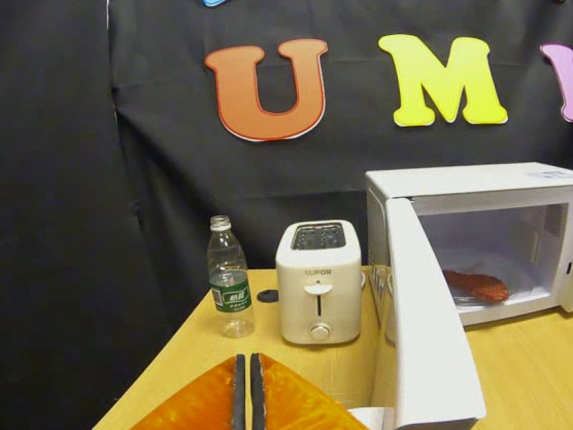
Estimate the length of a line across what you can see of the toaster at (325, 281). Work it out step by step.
Actual size: about 11.1 cm
Edges: (278, 284), (362, 280)
Apparent size = sqrt((362 - 278)^2 + (284 - 280)^2) = 84 px
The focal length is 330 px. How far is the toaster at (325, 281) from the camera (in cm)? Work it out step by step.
Distance = focal length * actual size / apparent size = 330 * 11.1 / 84 = 43.6 cm
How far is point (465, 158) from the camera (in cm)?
73.2
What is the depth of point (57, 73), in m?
0.60
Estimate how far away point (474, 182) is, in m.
0.39
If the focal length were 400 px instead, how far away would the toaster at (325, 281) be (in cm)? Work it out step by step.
Distance = focal length * actual size / apparent size = 400 * 11.1 / 84 = 52.9 cm
